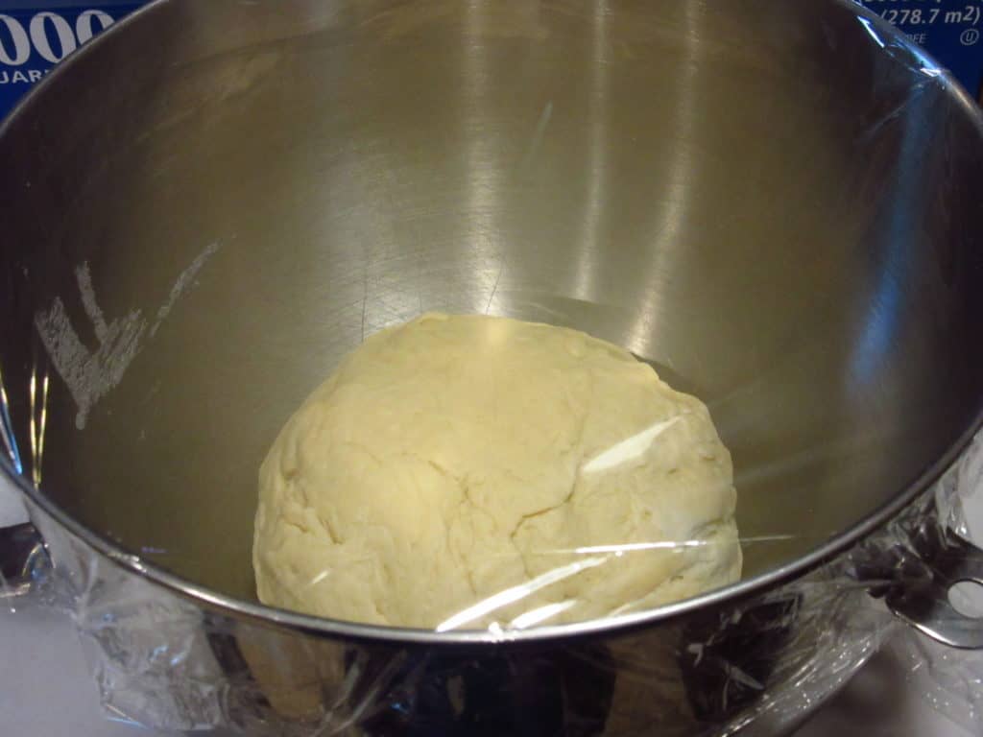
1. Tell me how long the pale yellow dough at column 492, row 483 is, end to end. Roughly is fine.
About 0.13 meters.
